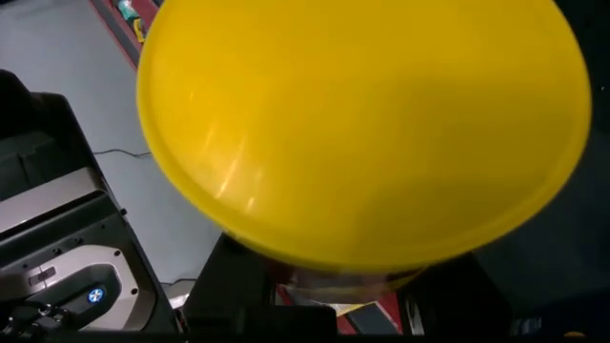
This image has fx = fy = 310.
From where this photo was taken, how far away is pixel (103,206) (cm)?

44.7

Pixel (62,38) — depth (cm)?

180.6

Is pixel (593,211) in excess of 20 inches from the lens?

No

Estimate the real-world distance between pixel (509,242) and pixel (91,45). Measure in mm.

2177

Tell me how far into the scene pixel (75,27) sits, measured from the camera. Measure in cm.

184.4

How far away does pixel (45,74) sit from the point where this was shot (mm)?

1672

